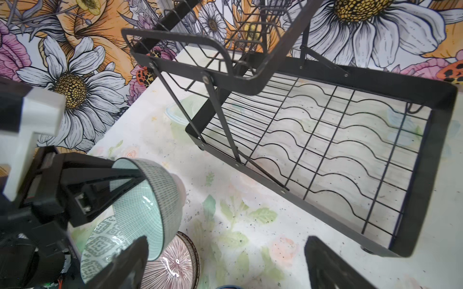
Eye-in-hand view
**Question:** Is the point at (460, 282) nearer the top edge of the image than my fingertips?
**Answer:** no

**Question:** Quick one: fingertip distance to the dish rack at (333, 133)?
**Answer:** 0.325 metres

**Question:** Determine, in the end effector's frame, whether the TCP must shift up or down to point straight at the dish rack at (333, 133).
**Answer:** down

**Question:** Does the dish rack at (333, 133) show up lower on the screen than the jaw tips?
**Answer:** no

